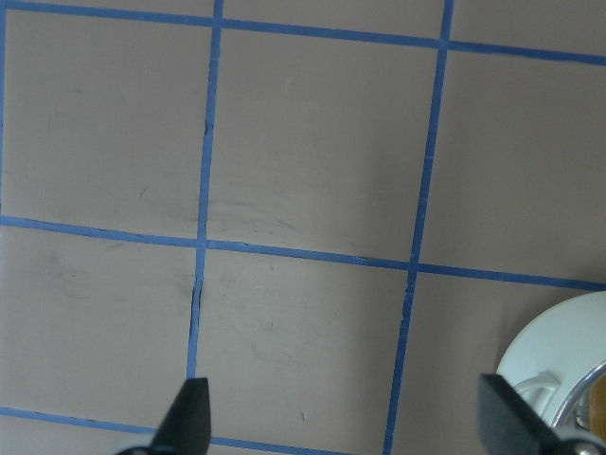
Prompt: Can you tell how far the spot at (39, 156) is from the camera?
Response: 0.494 meters

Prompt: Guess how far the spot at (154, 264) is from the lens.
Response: 0.504 meters

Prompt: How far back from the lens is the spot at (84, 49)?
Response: 0.476 meters

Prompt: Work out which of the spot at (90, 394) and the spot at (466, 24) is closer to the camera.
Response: the spot at (466, 24)

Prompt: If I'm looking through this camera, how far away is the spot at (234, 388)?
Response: 0.520 meters

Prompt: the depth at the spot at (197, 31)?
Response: 0.468 meters

